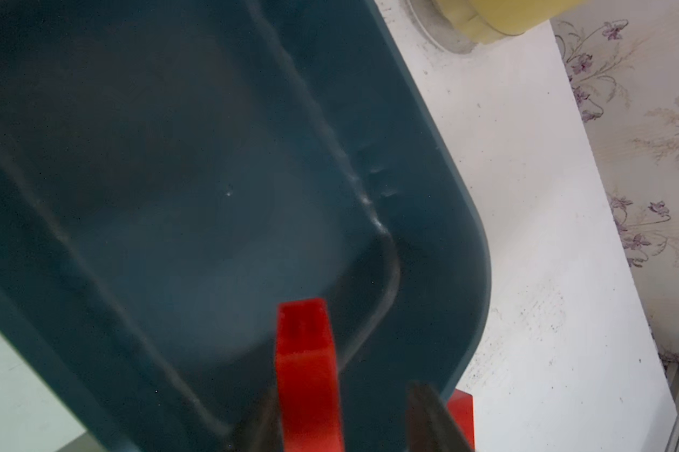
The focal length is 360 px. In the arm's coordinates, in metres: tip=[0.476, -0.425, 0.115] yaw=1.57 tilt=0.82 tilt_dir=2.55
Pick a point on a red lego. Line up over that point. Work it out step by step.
Red lego: pixel (309, 395)
Spot straight below the gripper: (341, 407)
Offset right in the picture ≈ -0.009 m
Offset up in the picture ≈ 0.004 m
Picture right, in the arm's axes = (cos(yaw), sin(yaw)) = (cos(1.57), sin(1.57)) = (0.001, 1.000)
Picture up, in the arm's axes = (-sin(yaw), cos(yaw)) = (-1.000, 0.001)
Move = offset right × picture right + offset up × picture up = -0.009 × (0.001, 1.000) + 0.004 × (-1.000, 0.001) = (-0.004, -0.009) m
Goal = tip + move = (0.476, -0.425) + (-0.004, -0.009) = (0.472, -0.434) m
Length of the move = √((-0.004)² + (-0.009)²) = 0.010 m
Lined up before the move (within 0.02 m)? 0.010 < 0.02, so yes
